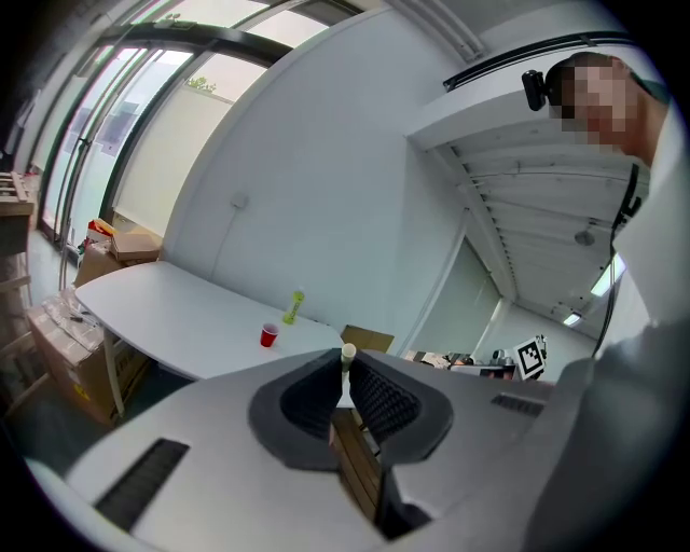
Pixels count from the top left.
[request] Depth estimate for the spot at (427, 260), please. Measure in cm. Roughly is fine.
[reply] 156 cm
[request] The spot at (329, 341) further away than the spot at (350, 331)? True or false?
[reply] false
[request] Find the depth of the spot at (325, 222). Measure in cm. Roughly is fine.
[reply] 103 cm
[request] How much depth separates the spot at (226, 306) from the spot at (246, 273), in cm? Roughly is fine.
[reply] 24 cm
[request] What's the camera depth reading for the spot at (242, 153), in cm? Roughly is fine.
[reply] 71 cm
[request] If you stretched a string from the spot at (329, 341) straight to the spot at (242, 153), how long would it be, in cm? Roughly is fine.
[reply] 118 cm
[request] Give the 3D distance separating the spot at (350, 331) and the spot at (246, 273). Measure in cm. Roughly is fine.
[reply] 92 cm
